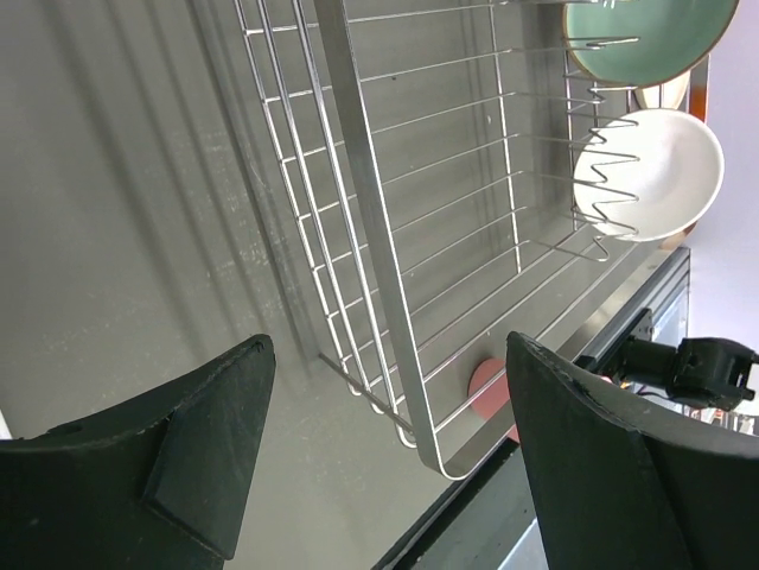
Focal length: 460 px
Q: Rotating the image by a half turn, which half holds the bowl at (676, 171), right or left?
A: left
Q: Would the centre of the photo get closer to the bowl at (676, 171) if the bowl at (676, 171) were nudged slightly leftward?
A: yes
